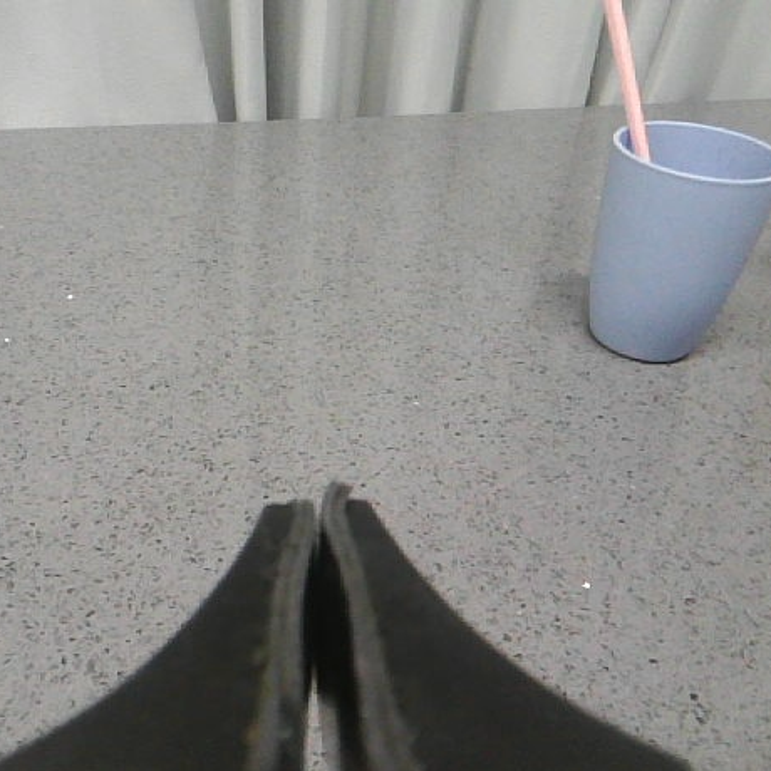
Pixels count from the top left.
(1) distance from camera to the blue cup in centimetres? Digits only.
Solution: 36.7
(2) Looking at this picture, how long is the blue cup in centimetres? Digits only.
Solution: 11.9
